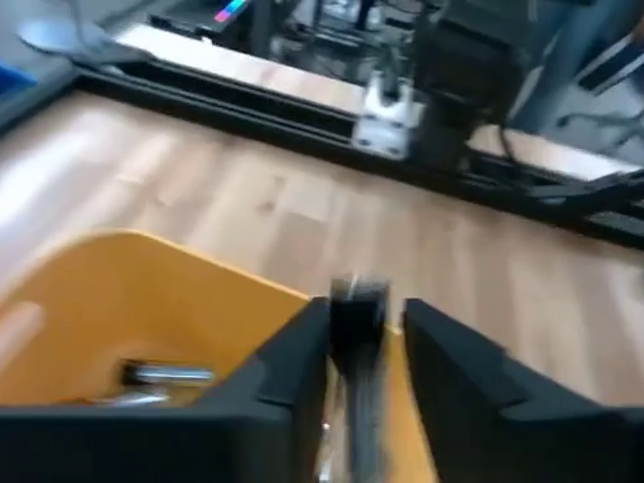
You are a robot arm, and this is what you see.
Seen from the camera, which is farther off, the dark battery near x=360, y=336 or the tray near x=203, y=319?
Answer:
the tray
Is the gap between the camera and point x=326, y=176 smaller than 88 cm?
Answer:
yes
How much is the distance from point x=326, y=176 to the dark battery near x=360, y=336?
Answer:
31.7 cm
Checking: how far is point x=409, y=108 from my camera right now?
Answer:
48.4 cm
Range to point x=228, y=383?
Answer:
6.4 cm
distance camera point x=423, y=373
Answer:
8.8 cm
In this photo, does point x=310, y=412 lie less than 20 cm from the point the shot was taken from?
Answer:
yes
